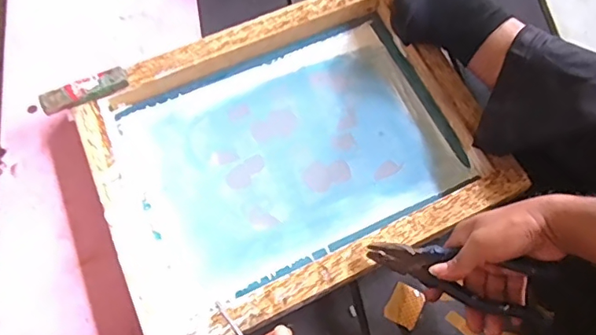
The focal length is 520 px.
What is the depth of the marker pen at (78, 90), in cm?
65.7
